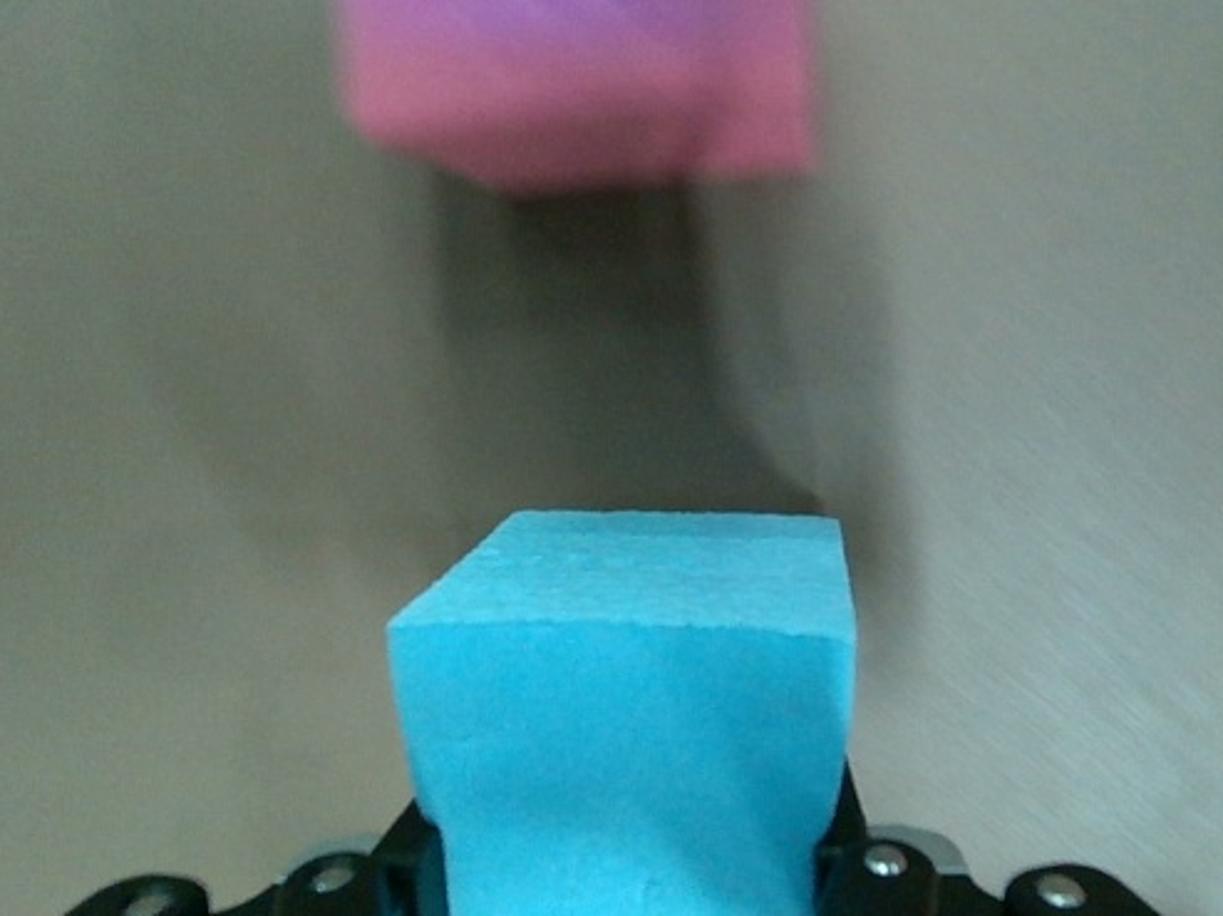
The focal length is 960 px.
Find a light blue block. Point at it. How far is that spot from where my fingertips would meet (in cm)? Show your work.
Where the fingertips would meet: at (646, 773), depth ≈ 16.4 cm
Light blue block: at (623, 686), depth ≈ 11.5 cm
Ahead = object depth − fingertip depth = 11.5 − 16.4 = -4.9 cm
Right of the fingertips ≈ 0.0 cm
Down from the fingertips ≈ -2.8 cm
Total distance = √(ahead² + right² + down²) = √((-4.9)² + 0.0² + (-2.8)²) = 5.6 cm
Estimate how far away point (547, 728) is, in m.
0.117
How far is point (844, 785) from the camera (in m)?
0.135
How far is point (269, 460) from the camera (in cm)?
19.1
